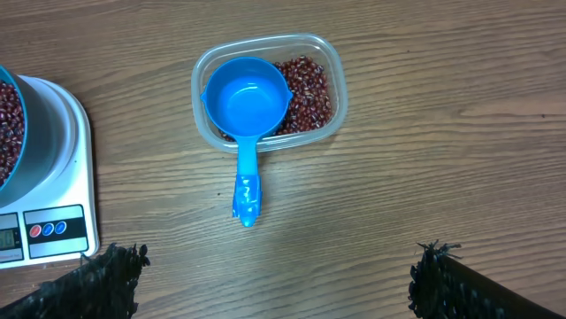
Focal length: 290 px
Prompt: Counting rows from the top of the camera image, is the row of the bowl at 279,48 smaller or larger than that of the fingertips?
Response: Smaller.

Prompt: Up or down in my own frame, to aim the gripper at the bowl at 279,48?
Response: Up.

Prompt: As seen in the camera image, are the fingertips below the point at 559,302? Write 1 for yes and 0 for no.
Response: 0.

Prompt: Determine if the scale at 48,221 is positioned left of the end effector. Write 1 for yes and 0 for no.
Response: 1

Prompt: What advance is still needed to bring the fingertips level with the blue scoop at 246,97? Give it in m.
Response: 0.263 meters.

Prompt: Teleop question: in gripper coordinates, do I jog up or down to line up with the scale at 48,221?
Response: Down.

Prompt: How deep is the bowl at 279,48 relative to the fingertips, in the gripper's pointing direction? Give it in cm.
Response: 26.2 centimeters.

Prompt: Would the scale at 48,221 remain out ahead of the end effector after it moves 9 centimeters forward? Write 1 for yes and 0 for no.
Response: 1

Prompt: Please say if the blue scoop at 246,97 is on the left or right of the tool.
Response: Left.

